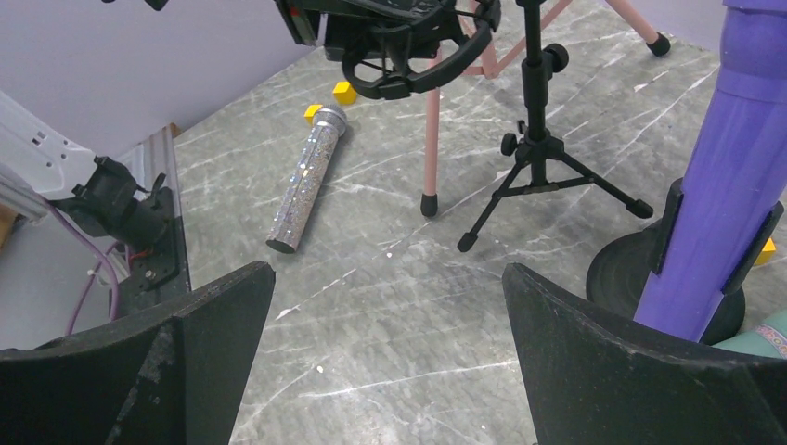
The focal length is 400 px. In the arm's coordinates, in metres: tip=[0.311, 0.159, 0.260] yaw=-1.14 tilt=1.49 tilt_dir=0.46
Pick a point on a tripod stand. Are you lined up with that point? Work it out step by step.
Tripod stand: at (539, 147)
Where the gripper would land if lowered vertically: (489, 405)
Gap right in the image ≈ 0.082 m
Gap up in the image ≈ 0.185 m
Image right, in the arm's axes = (cos(yaw), sin(yaw)) = (cos(-1.14), sin(-1.14)) = (0.418, -0.909)
Image up, in the arm's axes = (-sin(yaw), cos(yaw)) = (0.909, 0.418)
Move = gap right × image right + gap up × image up = 0.082 × (0.418, -0.909) + 0.185 × (0.909, 0.418) = (0.202, 0.003) m
Goal = tip + move = (0.311, 0.159) + (0.202, 0.003) = (0.513, 0.162) m
Length of the move = √(0.202² + 0.003²) = 0.202 m
Lined up (within 0.02 m)? 0.202 ≥ 0.02, so no
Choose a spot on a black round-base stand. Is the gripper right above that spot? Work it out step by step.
Black round-base stand: at (618, 271)
Where the gripper would land if lowered vertically: (489, 405)
Gap right in the image ≈ 0.129 m
Gap up in the image ≈ 0.100 m
Image right, in the arm's axes = (cos(yaw), sin(yaw)) = (cos(-1.14), sin(-1.14)) = (0.418, -0.909)
Image up, in the arm's axes = (-sin(yaw), cos(yaw)) = (0.909, 0.418)
Move = gap right × image right + gap up × image up = 0.129 × (0.418, -0.909) + 0.100 × (0.909, 0.418) = (0.145, -0.075) m
Goal = tip + move = (0.311, 0.159) + (0.145, -0.075) = (0.456, 0.084) m
Length of the move = √(0.145² + (-0.075)²) = 0.163 m
Lined up (within 0.02 m)? 0.163 ≥ 0.02, so no
